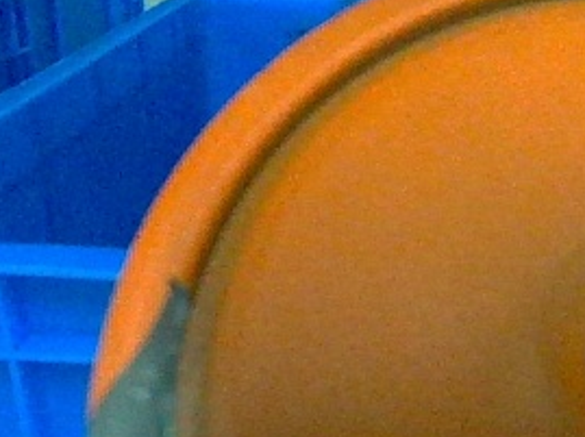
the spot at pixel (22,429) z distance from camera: 24.8 cm
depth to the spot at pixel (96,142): 44.4 cm
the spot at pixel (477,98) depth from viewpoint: 11.6 cm
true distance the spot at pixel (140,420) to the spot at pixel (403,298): 3.3 cm
